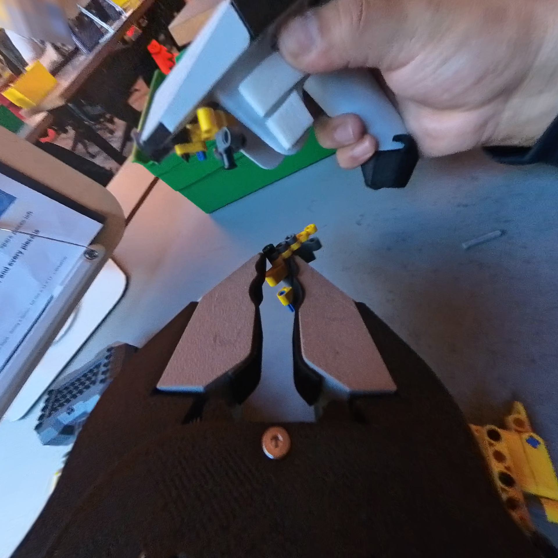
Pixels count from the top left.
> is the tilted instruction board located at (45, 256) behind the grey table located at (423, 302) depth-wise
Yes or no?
yes
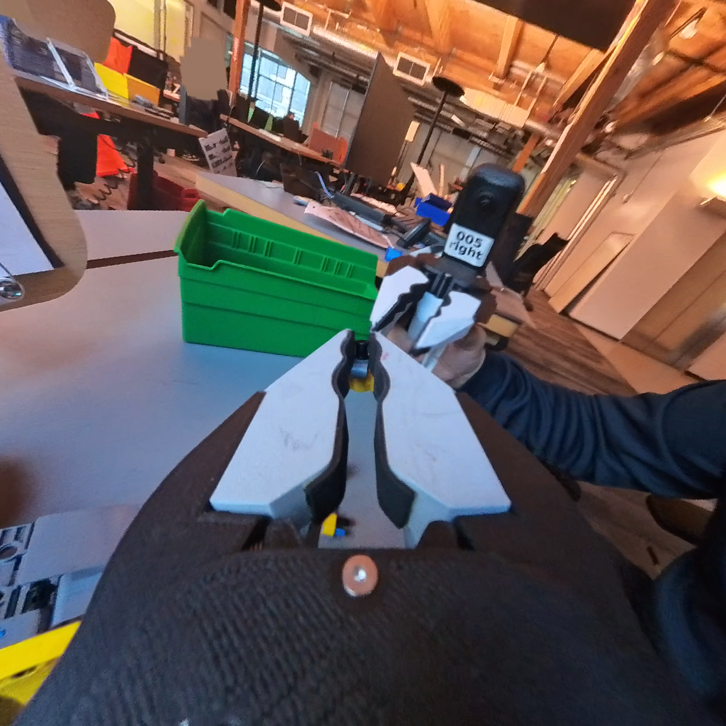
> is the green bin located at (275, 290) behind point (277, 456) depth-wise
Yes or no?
yes
